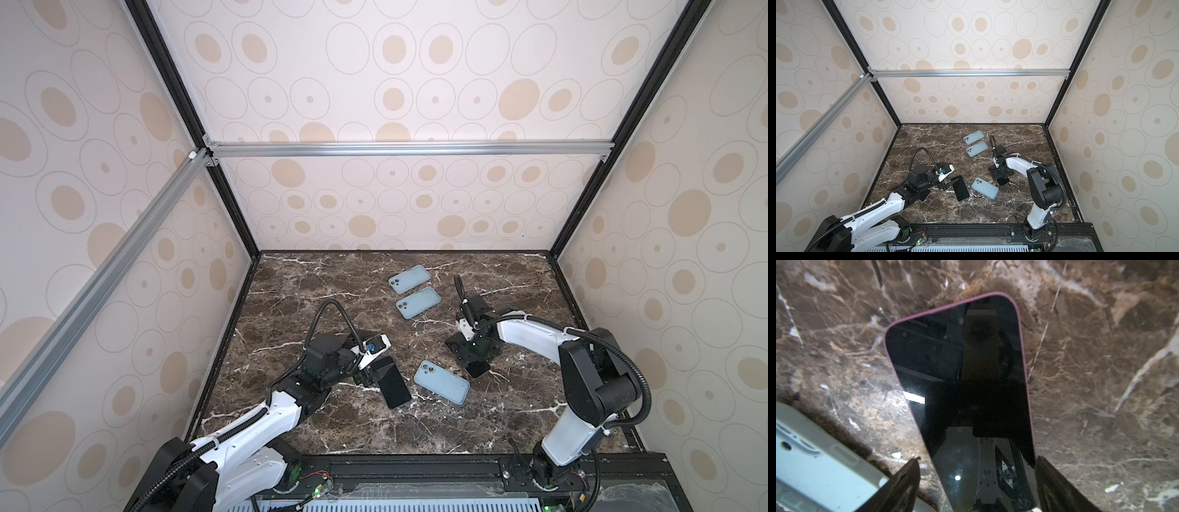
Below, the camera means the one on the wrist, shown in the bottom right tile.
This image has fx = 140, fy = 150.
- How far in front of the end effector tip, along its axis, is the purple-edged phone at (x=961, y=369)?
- approximately 17 millimetres
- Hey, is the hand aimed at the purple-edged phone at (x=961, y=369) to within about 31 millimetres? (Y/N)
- N
